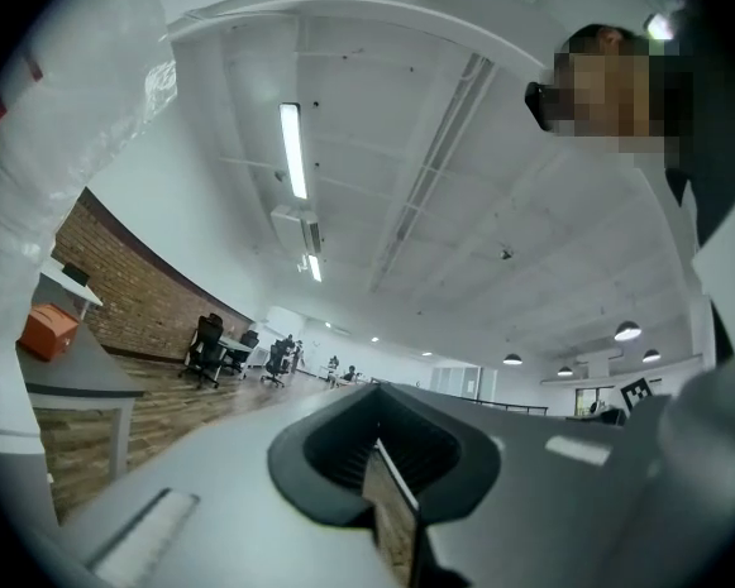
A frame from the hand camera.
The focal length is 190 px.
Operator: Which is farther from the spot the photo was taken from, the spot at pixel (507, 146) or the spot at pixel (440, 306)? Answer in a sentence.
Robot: When the spot at pixel (507, 146) and the spot at pixel (440, 306) are compared by camera distance, the farther is the spot at pixel (440, 306).
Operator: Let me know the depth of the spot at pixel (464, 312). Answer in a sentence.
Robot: The z-distance from the camera to the spot at pixel (464, 312) is 4.73 m.
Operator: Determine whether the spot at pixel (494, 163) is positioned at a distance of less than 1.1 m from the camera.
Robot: no
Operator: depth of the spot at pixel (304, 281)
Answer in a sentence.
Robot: From the viewpoint of this photo, the spot at pixel (304, 281) is 4.78 m away.
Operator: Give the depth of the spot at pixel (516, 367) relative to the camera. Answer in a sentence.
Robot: The spot at pixel (516, 367) appears at a camera distance of 4.64 m.
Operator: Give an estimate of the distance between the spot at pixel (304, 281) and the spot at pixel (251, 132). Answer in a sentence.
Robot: The spot at pixel (304, 281) and the spot at pixel (251, 132) sit about 3.50 m from each other.
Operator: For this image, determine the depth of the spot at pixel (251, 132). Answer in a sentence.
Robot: Relative to the camera, the spot at pixel (251, 132) sits at a depth of 1.66 m.
